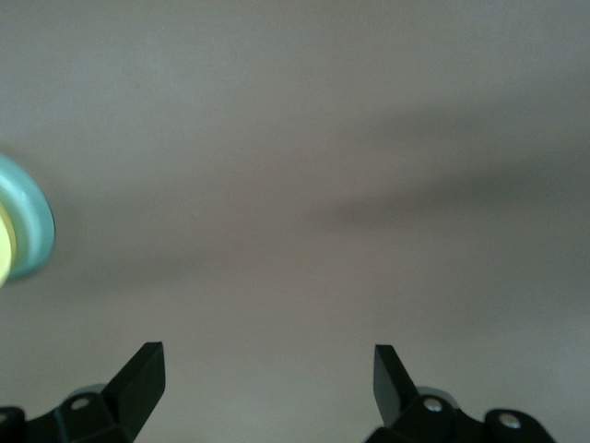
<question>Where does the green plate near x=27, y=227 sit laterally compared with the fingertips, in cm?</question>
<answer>From here, 32.1 centimetres to the left.</answer>
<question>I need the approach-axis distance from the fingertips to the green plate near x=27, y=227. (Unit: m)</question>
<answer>That'd be 0.282 metres.</answer>
